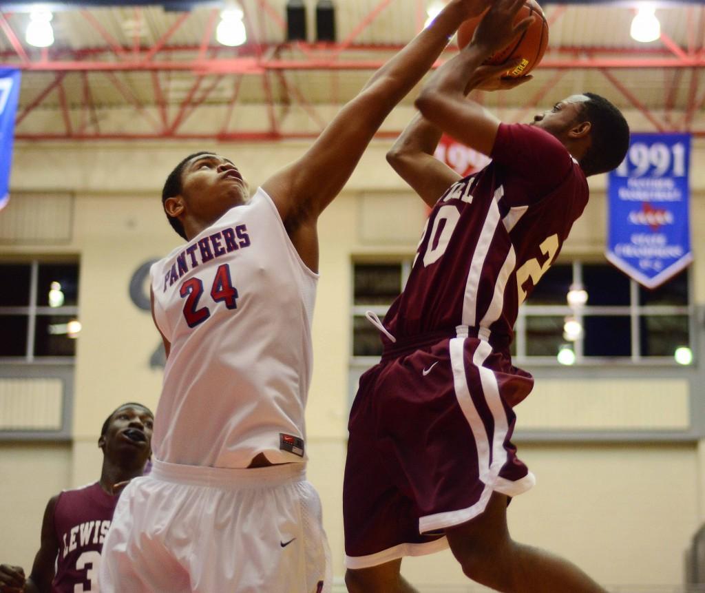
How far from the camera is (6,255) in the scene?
1642 centimetres

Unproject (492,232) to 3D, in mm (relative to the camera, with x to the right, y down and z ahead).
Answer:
(466, -213, 3332)

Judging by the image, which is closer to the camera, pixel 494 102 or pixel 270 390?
pixel 270 390

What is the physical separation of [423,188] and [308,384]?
1.21m

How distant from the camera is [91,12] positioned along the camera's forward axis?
50.1 feet

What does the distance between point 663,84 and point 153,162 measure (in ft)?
27.4

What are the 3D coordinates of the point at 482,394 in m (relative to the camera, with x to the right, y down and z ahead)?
(0.40, 0.30, 3.12)

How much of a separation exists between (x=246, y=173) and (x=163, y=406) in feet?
44.4

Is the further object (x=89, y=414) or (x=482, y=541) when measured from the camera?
(x=89, y=414)

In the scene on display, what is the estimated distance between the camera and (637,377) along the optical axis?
15.5 meters

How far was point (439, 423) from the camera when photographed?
10.3 ft

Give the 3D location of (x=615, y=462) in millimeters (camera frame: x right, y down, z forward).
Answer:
(4018, 2538, 15328)

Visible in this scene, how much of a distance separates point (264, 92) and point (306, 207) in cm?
1390

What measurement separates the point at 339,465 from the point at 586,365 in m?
4.13

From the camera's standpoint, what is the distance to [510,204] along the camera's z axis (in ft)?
11.1

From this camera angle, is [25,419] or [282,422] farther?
[25,419]

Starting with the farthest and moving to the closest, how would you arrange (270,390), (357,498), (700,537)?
(700,537)
(357,498)
(270,390)

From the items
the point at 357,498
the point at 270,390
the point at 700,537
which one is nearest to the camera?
the point at 270,390

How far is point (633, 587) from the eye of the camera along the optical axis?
14.9 m

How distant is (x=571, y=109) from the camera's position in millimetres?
3635

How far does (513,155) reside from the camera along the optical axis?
331 centimetres

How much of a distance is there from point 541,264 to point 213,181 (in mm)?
1192

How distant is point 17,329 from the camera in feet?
54.1
